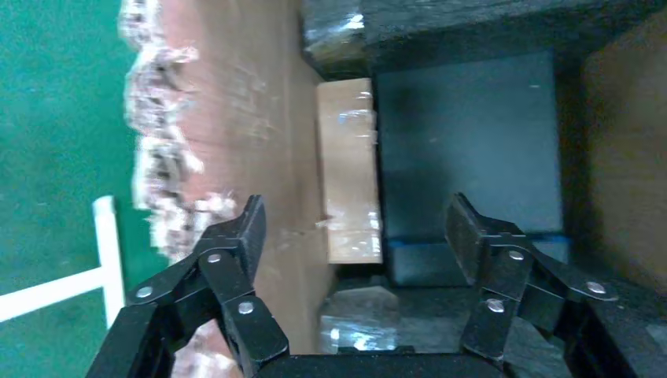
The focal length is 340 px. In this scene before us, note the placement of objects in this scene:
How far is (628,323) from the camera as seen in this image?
8.4 centimetres

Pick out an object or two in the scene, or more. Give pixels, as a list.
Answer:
- cardboard box (349,169)

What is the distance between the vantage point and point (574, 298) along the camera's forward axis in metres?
0.096

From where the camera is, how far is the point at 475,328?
0.081 metres

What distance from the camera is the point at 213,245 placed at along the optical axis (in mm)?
120

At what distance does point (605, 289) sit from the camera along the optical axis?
0.096m

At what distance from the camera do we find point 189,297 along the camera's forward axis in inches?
3.98

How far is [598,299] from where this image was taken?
3.64 inches
